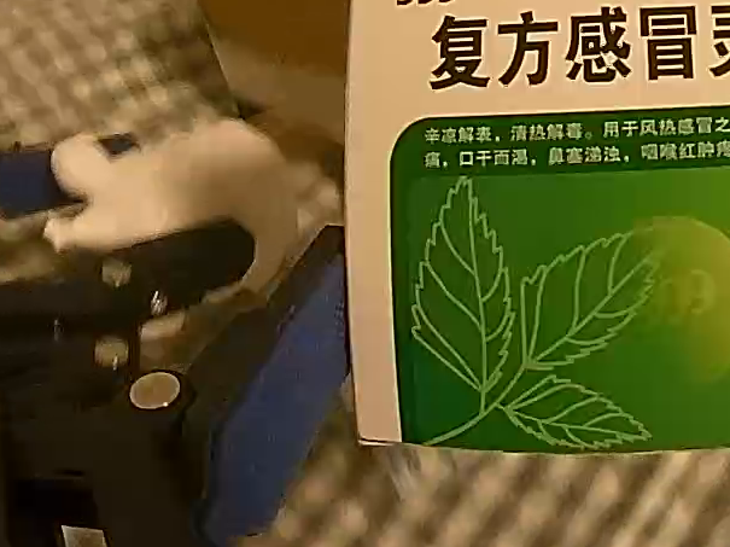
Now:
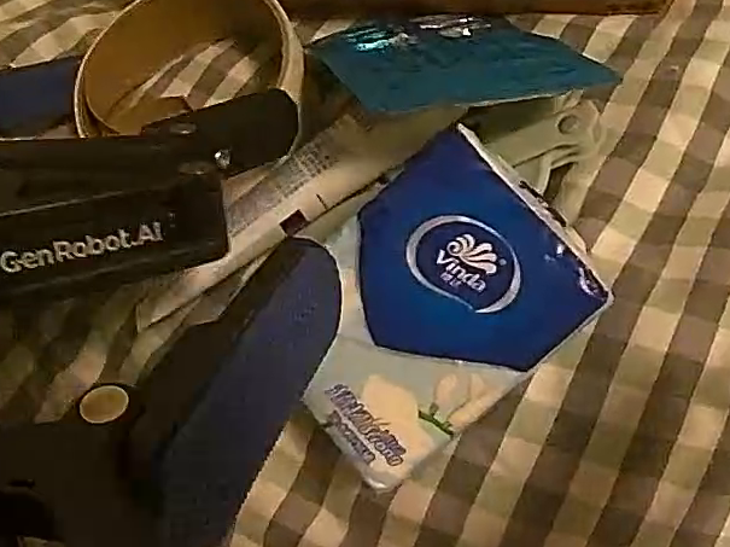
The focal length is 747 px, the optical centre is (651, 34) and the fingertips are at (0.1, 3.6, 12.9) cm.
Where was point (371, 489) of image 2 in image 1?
[397, 496]
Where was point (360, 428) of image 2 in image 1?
[397, 450]
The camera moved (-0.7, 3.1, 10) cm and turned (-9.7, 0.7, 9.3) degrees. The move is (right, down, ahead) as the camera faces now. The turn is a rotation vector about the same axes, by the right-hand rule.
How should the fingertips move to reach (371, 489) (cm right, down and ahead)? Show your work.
Match in image 1: (397, 496)
Lens distortion: too large to triangulate
Depth by eye ≈ 14.2 cm
Right of the camera ≈ -6.6 cm
Down from the camera ≈ 10.7 cm
From the fingertips = (right, down, depth) - fingertips = (-6.6, 10.7, 14.2) - (0.1, 3.6, 12.9) = (-6.7, 7.1, 1.3) cm
Would the fingertips close on that exact spot? no
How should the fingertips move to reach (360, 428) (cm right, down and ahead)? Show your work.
Match in image 1: (397, 450)
Lens distortion: large, but it mostly cancels out here
With the camera's turn undone = (397, 450) rotated by (9.7, -0.7, -9.3) degrees = (463, 331)
Disparity in x = 463 - 360 = 103 px
Pixels from centre = 463 - 651 = -188 px
Depth = (focal length × move right - pixels from centre × move ahead) / disparity = (747 × (-0.7) - (-188) × 10) / 103 = (-522.9 - (-1880)) / 103 = 1357.1 / 103 = 13.2 cm
Right of the camera ≈ -6.1 cm
Down from the camera ≈ 8.3 cm
From the fingertips = (right, down, depth) - fingertips = (-6.1, 8.3, 13.2) - (0.1, 3.6, 12.9) = (-6.2, 4.7, 0.3) cm
Would the fingertips close on that exact spot? no
